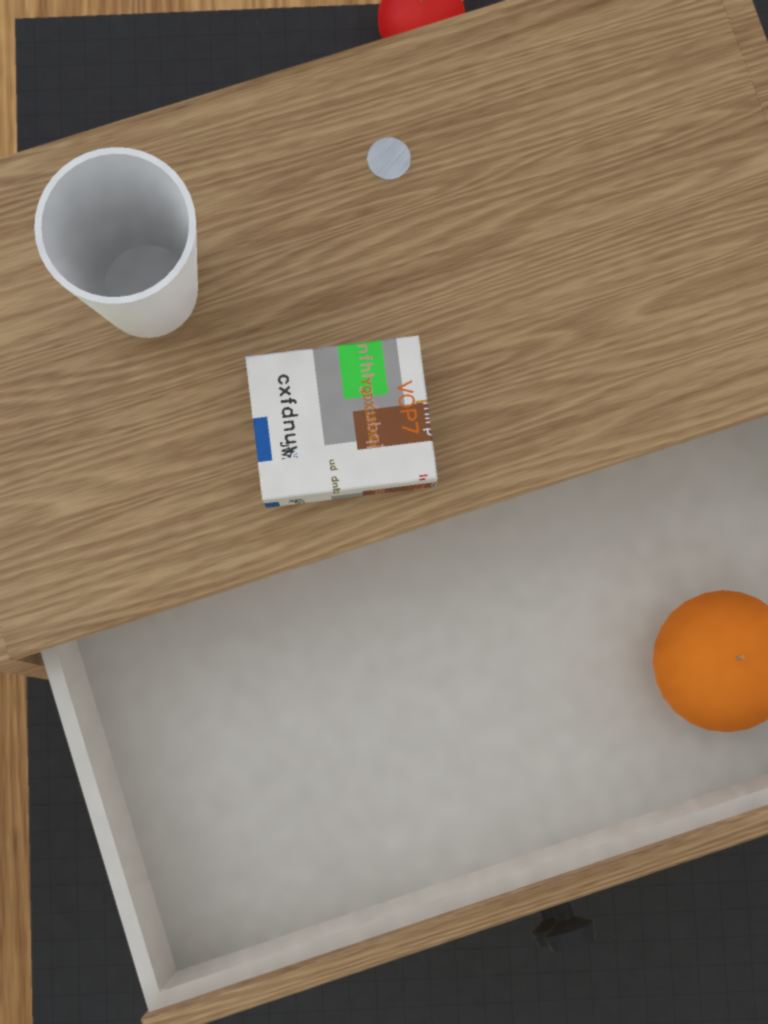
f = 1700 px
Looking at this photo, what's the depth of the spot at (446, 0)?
143.6 cm.

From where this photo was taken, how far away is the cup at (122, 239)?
85.9 cm.

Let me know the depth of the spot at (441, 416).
86.6 cm.

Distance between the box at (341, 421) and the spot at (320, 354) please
3.5 cm.

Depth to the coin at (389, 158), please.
88.2 cm.

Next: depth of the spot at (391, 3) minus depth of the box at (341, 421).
60.4 cm.

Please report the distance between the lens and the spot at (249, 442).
86.4 cm.

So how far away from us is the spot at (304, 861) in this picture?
94.5 cm.

